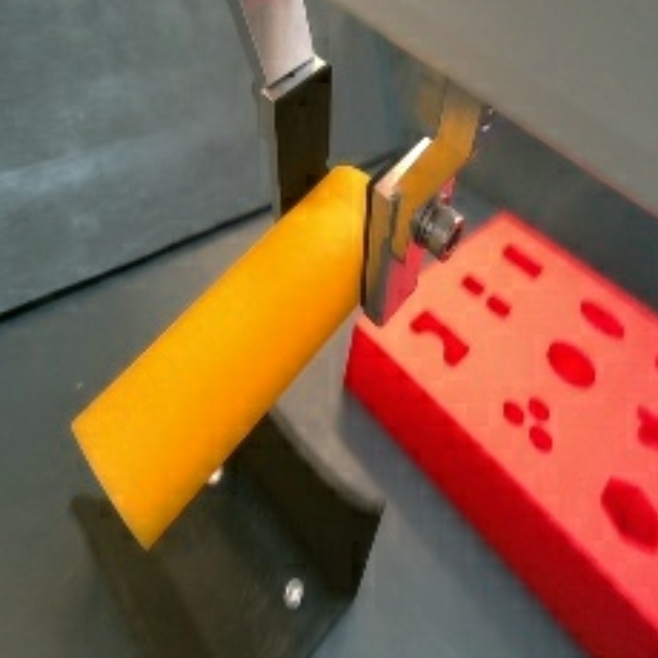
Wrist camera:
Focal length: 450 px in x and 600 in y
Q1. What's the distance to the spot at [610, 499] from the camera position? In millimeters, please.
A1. 282 mm

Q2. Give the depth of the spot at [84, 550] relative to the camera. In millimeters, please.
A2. 249 mm

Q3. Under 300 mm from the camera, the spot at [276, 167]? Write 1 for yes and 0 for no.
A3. 1

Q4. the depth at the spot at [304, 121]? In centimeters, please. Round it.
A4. 13 cm

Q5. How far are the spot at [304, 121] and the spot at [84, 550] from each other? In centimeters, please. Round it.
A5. 23 cm

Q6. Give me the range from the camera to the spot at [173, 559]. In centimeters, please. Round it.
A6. 25 cm

